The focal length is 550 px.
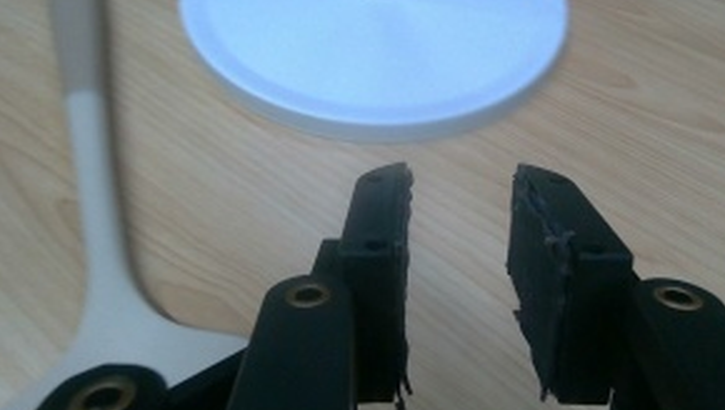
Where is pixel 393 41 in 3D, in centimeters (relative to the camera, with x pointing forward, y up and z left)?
(27.4, 8.4, -1.6)

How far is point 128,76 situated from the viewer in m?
0.270

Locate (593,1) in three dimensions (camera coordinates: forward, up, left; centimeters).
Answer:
(31.1, 12.2, -13.9)

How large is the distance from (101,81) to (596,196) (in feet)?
0.748

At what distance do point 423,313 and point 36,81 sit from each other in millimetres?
214

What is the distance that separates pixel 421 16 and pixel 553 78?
3.05 inches

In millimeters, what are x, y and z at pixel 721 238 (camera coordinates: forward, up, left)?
(223, -15, -155)

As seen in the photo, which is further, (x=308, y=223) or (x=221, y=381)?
(x=308, y=223)

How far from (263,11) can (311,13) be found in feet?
0.080

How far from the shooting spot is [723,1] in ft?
1.026

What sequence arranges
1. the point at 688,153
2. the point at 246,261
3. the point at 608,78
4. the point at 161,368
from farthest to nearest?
the point at 608,78 > the point at 688,153 > the point at 246,261 > the point at 161,368

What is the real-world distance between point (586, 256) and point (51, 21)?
310 mm

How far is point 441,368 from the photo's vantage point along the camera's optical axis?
0.632 feet

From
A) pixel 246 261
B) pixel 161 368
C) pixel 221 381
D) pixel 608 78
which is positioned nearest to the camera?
pixel 221 381

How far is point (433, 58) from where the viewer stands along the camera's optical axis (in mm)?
267

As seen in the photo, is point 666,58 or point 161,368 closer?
point 161,368

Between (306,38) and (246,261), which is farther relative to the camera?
(306,38)

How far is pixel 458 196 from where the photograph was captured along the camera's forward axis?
0.766 ft

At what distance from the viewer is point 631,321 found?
2.64 inches

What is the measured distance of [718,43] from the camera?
0.290 meters

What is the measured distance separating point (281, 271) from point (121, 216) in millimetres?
68

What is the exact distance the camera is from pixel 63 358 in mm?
190

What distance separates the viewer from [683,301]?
6.8cm
